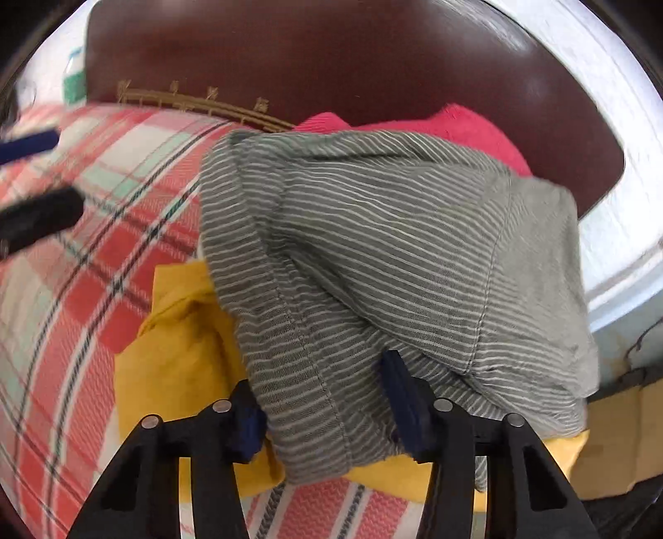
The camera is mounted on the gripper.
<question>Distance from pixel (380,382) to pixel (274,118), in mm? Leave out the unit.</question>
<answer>315</answer>
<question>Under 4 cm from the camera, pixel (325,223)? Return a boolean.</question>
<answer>False</answer>
